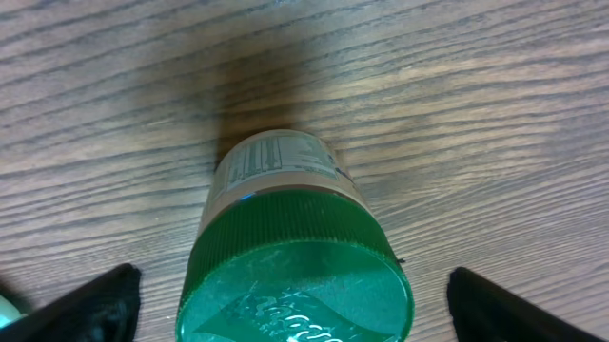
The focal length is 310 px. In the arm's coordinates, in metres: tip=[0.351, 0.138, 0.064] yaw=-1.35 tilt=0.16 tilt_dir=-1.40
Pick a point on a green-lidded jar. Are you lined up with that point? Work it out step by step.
Green-lidded jar: at (297, 278)
Going straight down, the gripper lands at: (301, 282)
Gap right in the image ≈ -0.004 m
Gap up in the image ≈ 0.016 m
Image right, in the arm's axes = (cos(yaw), sin(yaw)) = (cos(-1.35), sin(-1.35)) = (0.219, -0.976)
Image up, in the arm's axes = (-sin(yaw), cos(yaw)) = (0.976, 0.219)
Move = gap right × image right + gap up × image up = -0.004 × (0.219, -0.976) + 0.016 × (0.976, 0.219) = (0.015, 0.007) m
New position = tip + move = (0.351, 0.138) + (0.015, 0.007) = (0.366, 0.145) m
Distance to move = √(0.015² + 0.007²) = 0.017 m
Lined up (within 0.02 m)? 0.017 < 0.02, so yes
